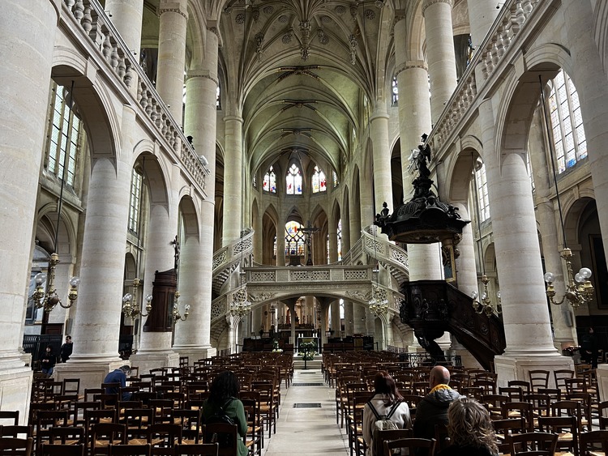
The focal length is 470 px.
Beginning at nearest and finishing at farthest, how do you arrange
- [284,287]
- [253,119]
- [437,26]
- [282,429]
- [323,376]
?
1. [282,429]
2. [437,26]
3. [323,376]
4. [284,287]
5. [253,119]

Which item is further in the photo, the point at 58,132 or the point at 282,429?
the point at 58,132

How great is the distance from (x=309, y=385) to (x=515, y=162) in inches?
362

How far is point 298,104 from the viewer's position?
3653 cm

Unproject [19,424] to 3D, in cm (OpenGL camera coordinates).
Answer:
(-342, -236, -561)

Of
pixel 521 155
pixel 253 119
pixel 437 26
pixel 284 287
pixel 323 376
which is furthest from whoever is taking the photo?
pixel 253 119

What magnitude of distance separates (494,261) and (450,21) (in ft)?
44.0

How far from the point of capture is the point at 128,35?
35.1 ft

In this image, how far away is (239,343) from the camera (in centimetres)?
2817

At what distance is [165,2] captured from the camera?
15227 millimetres

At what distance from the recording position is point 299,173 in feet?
156

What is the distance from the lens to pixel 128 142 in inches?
398

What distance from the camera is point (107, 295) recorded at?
912 centimetres

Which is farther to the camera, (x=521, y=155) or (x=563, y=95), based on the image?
(x=563, y=95)

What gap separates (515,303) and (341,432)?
4030 mm

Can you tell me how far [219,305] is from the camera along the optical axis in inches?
906

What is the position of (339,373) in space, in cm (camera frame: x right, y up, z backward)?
(70, -288, -921)

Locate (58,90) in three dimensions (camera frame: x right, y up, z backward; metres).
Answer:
(-9.70, 5.45, -18.47)

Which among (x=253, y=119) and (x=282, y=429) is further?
(x=253, y=119)

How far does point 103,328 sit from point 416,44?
15.8 meters

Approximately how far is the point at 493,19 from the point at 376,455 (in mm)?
10091

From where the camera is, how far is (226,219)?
27125mm

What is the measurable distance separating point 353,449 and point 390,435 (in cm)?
310
